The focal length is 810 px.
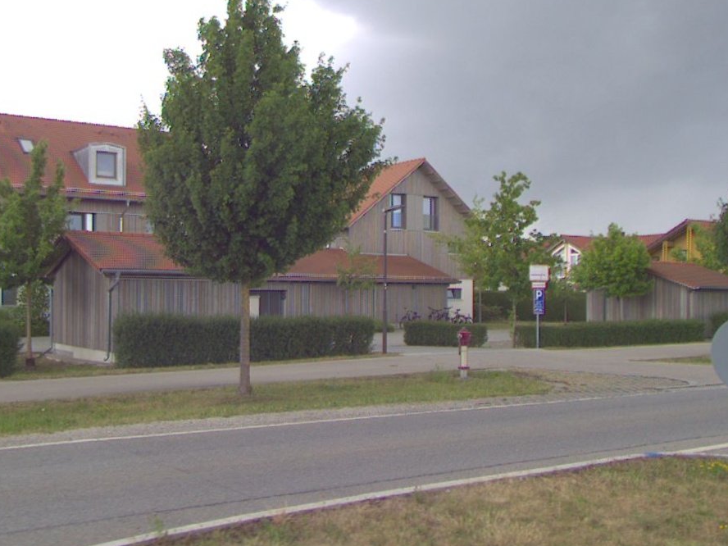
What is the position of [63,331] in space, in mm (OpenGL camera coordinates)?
(-9069, -1706, -23302)

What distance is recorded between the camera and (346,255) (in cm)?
4243

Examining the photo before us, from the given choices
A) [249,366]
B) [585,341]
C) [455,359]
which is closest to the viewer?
[249,366]

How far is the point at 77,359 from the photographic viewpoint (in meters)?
19.9

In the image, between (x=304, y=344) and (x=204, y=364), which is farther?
(x=304, y=344)

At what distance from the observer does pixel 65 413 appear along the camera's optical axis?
34.9 ft

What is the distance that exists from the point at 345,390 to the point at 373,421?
4336 millimetres

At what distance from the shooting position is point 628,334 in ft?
106

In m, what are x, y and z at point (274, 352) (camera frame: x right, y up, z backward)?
(-2.36, -1.99, -20.87)

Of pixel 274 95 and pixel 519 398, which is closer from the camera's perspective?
pixel 519 398

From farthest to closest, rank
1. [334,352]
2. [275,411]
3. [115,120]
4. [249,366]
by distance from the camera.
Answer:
[115,120] > [334,352] > [249,366] > [275,411]

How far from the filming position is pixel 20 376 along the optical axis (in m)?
15.1

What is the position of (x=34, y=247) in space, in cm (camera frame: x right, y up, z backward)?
(-864, 65, -2007)

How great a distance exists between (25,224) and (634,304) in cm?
2823

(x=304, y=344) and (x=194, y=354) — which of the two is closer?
(x=194, y=354)

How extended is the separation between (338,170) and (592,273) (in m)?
27.1

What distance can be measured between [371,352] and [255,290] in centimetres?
2039

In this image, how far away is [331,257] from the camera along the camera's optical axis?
42608mm

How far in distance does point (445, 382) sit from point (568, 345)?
37.0 ft

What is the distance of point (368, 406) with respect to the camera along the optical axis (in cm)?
1076

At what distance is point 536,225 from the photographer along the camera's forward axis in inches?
1176

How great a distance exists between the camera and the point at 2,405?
12.1 m

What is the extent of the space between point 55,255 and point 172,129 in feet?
38.9
